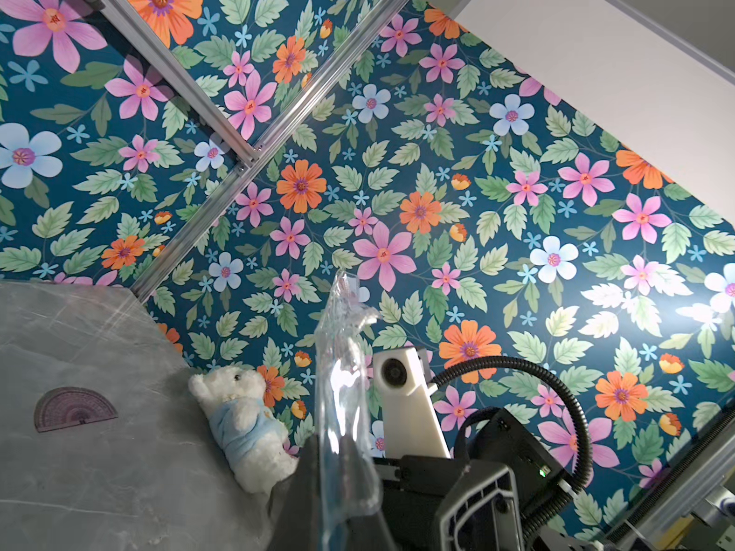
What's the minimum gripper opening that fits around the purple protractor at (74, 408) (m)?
0.053 m

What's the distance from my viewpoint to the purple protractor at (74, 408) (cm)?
41.5 cm

